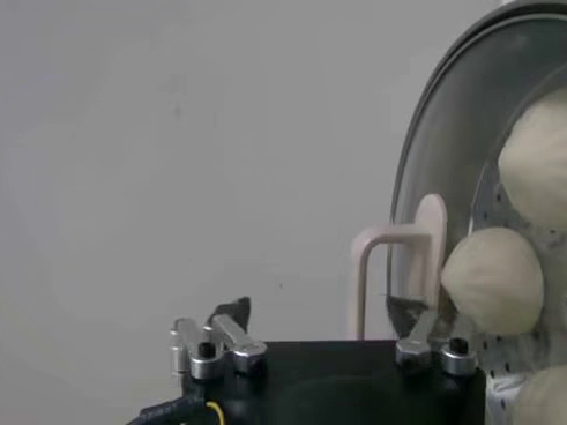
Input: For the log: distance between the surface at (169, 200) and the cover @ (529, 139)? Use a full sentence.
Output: In the real scene, the surface at (169, 200) and the cover @ (529, 139) are separated by 419 millimetres, point to point.
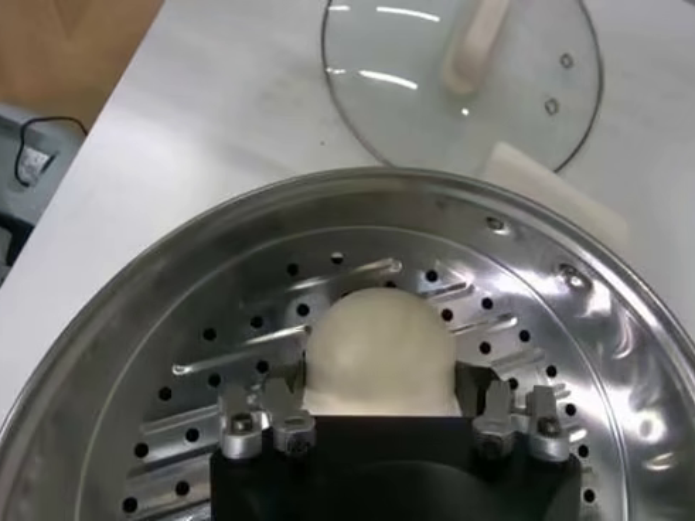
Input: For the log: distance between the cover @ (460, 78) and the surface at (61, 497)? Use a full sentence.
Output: In the real scene, the cover @ (460, 78) and the surface at (61, 497) are separated by 393 millimetres, point to point.
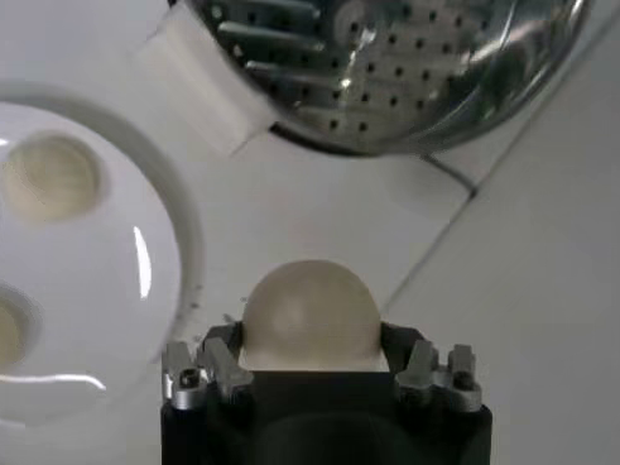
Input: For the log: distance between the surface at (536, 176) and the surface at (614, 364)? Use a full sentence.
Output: In the real scene, the surface at (536, 176) and the surface at (614, 364) are separated by 376 millimetres, point to point.
